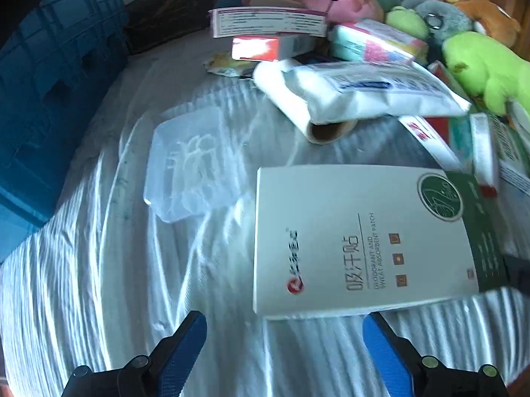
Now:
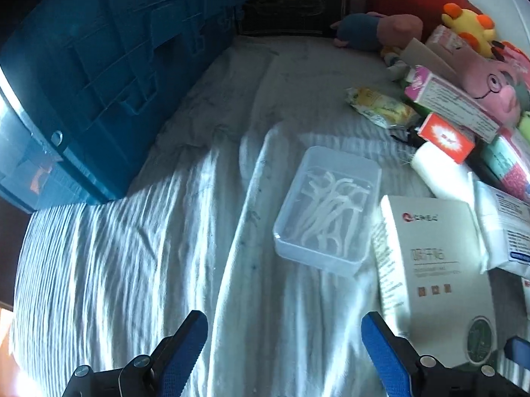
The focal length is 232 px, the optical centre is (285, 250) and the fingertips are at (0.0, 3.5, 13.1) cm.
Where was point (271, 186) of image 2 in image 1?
[136, 156]
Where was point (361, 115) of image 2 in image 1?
[218, 75]
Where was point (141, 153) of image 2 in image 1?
[59, 179]
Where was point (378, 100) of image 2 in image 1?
[230, 57]
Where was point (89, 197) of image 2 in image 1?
[32, 227]
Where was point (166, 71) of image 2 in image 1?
[64, 110]
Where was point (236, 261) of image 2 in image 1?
[109, 215]
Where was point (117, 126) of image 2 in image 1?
[33, 161]
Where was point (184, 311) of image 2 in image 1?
[89, 274]
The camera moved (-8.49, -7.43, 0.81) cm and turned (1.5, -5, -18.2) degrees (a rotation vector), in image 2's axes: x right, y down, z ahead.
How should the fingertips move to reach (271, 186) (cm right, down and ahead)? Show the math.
Same point in image 1: (136, 156)
Lens distortion: too large to triangulate
Depth ~ 18.9 cm
Right of the camera ~ -1.1 cm
Down from the camera ~ -5.4 cm
Offset = (right, down, depth) - fingertips = (-1.1, -5.4, 18.9) - (0.0, 3.5, 13.1) = (-1.1, -8.9, 5.8) cm
Between the fingers? no
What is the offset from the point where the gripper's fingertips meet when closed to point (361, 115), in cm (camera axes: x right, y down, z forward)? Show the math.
Same point in image 1: (218, 75)
Lens distortion: too large to triangulate
Depth ~ 23.2 cm
Right of the camera ~ 9.1 cm
Down from the camera ~ -16.1 cm
Offset = (right, down, depth) - fingertips = (9.1, -16.1, 23.2) - (0.0, 3.5, 13.1) = (9.1, -19.6, 10.1) cm
Between the fingers? no
